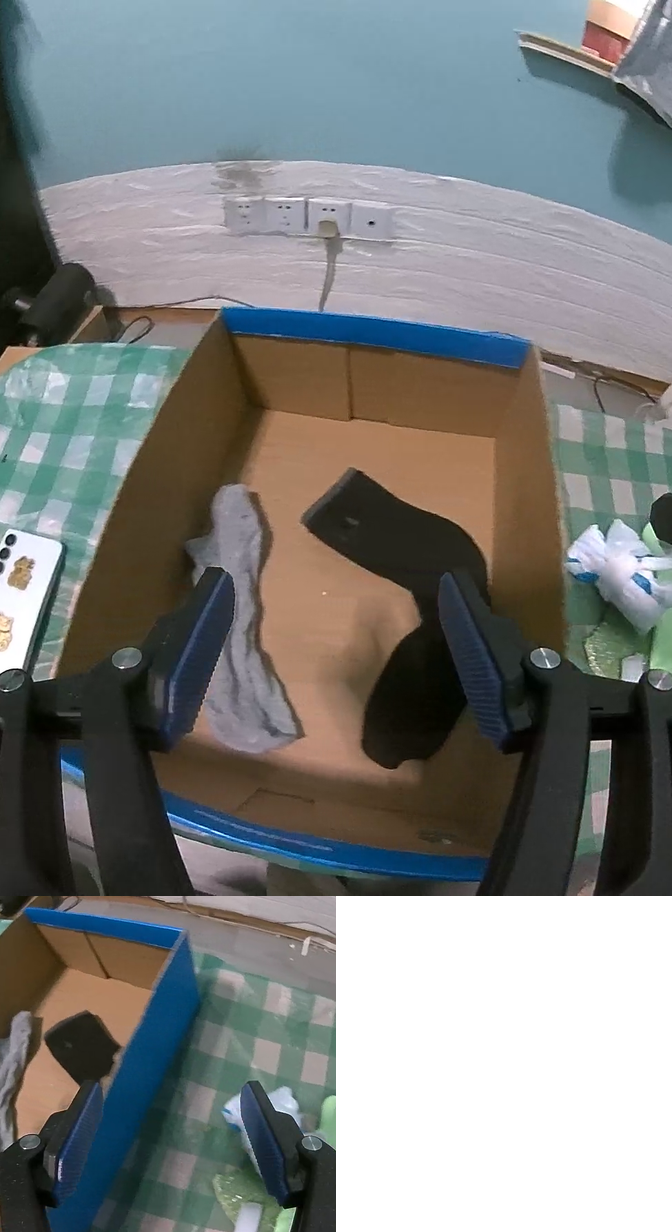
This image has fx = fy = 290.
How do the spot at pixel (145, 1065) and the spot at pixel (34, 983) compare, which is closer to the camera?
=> The spot at pixel (145, 1065).
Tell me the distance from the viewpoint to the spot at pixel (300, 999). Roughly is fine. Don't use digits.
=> Thirty centimetres.
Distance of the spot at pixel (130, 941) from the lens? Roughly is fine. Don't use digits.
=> Twenty-six centimetres.
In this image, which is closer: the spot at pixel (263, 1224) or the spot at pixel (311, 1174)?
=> The spot at pixel (311, 1174).
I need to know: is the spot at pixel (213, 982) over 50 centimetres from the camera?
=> No.
